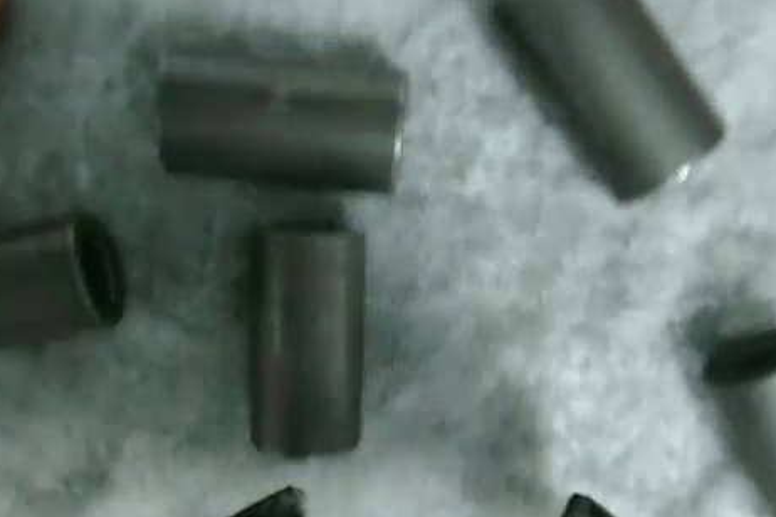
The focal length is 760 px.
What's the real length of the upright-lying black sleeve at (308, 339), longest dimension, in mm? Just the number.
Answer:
36
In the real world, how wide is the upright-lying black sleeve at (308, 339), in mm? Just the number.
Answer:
18
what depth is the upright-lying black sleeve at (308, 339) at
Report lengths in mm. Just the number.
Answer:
116
